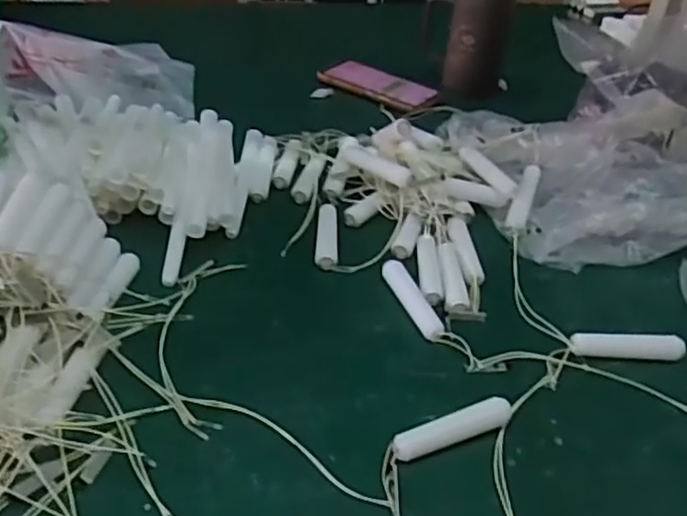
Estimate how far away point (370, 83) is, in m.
0.924
